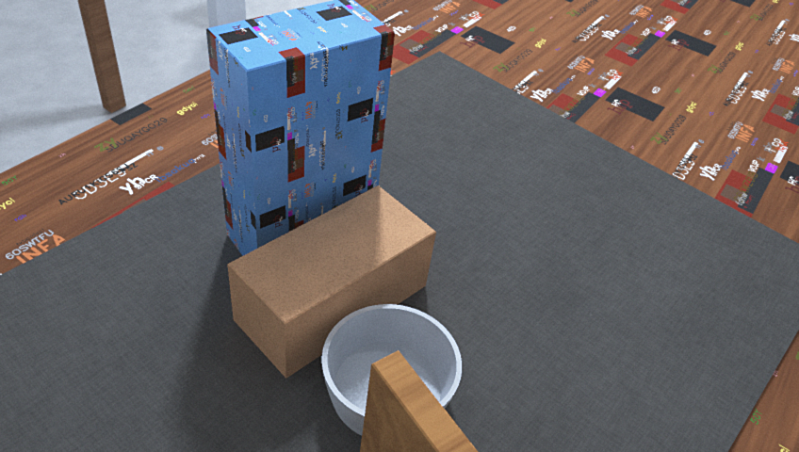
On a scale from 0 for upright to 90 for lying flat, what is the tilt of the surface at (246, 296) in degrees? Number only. 0
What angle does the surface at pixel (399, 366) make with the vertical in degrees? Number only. 90
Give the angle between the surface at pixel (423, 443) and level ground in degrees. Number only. 89
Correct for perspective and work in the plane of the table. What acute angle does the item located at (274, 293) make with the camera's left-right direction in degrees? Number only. 43
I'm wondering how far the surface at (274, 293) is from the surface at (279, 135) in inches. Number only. 4
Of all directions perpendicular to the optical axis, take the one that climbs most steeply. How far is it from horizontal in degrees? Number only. 46
